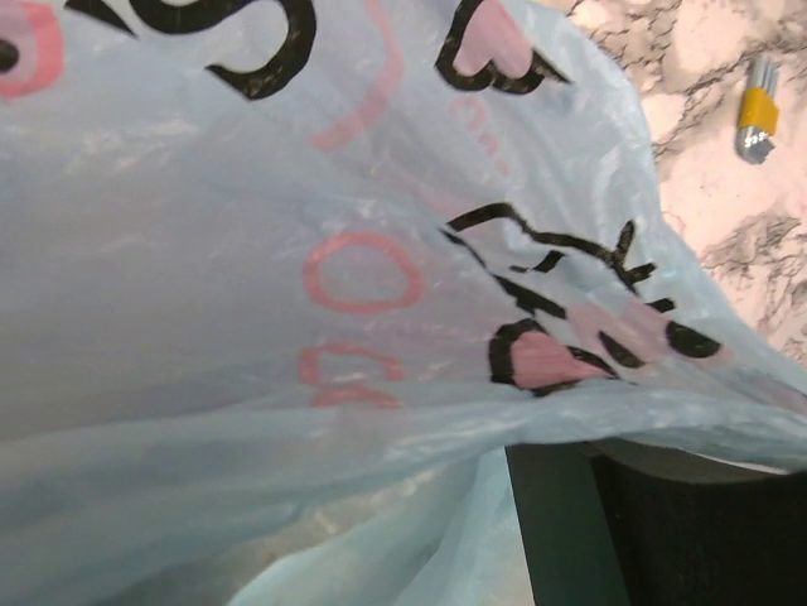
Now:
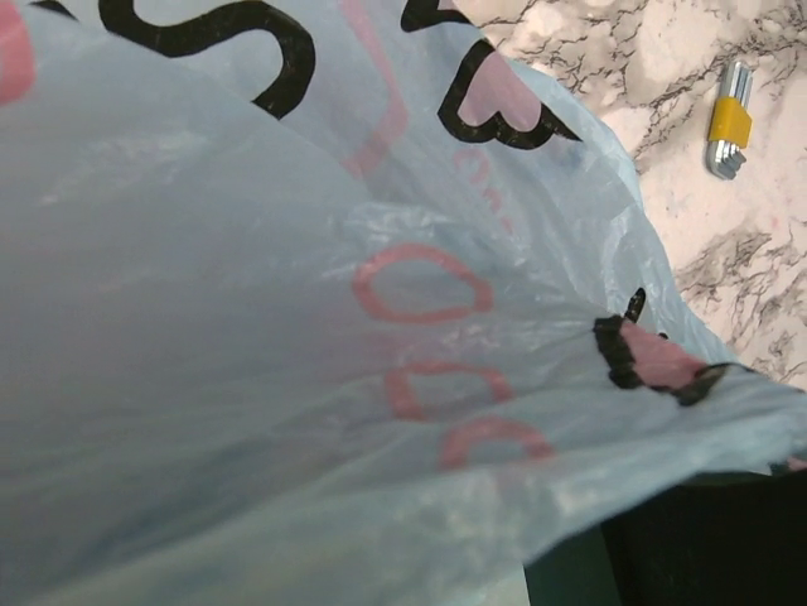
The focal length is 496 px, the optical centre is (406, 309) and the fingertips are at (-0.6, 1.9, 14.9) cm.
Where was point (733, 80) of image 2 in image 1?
[760, 72]
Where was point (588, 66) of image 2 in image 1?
[629, 55]
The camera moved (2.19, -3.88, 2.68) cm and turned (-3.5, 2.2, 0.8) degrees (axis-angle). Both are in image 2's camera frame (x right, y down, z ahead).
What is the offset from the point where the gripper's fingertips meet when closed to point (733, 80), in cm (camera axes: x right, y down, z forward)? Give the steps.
In image 1: (760, 72)
Lens distortion: small
Corrected for the turn = (760, 72) rotated by (3.5, -2.2, -0.8) degrees = (739, 36)
Parallax in y = 36 - 80 = -44 px
Pixels from centre = 36 - 309 = -273 px
Depth = (focal length * move down - pixels from centre * move ahead) / parallax = (496 * (-3.88) - (-273) * 2.68) / (-44) = (-1924.48 - (-731.64)) / (-44) = -1192.84 / (-44) = 27.1 cm
Right of the camera ~ 18.2 cm
Down from the camera ~ -12.6 cm
Offset = (right, down, depth) - fingertips = (18.2, -12.6, 27.1) - (-0.6, 1.9, 14.9) = (18.8, -14.5, 12.2) cm
Between the fingers? no
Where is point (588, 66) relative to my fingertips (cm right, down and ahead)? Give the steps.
In image 1: (629, 55)
Lens distortion: small
Corrected for the turn = (629, 55) rotated by (3.5, -2.2, -0.8) degrees = (610, 17)
Parallax in y = 17 - 66 = -49 px
Pixels from centre = 17 - 309 = -292 px
Depth = (focal length * move down - pixels from centre * move ahead) / parallax = (496 * (-3.88) - (-292) * 2.68) / (-49) = (-1924.48 - (-782.56)) / (-49) = -1141.92 / (-49) = 23.3 cm
Right of the camera = (x - centre x) * depth / focal length = (588 - 406) * 23.3 / 496 = 8.5 cm
Down from the camera = (y - centre y) * depth / focal length = (66 - 309) * 23.3 / 496 = -11.4 cm
Offset = (right, down, depth) - fingertips = (8.5, -11.4, 23.3) - (-0.6, 1.9, 14.9) = (9.1, -13.3, 8.4) cm
Between the fingers? no
